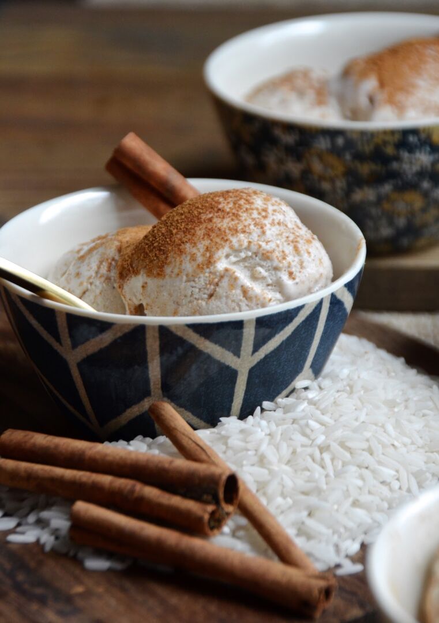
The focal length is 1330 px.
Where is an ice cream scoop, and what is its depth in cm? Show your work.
Pixel: (222, 257)
Endpoints: (117, 274), (319, 242)
Size in pixels = sqrt((319 - 117)^2 + (274 - 242)^2) = 205 px
True size ≈ 6.5 cm
Distance = focal length * true size / size in pixels = 1330 * 6.5 / 205 = 42.2 cm
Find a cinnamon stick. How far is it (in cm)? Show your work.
Pixel: (203, 558)
Endpoints: (72, 518), (331, 597)
Size in pixels = sqrt((331 - 72)^2 + (597 - 518)^2) = 271 px
True size ≈ 7.5 cm
Distance = focal length * true size / size in pixels = 1330 * 7.5 / 271 = 36.8 cm
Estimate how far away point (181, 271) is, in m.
0.413
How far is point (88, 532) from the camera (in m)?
0.380
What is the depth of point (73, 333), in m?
0.404
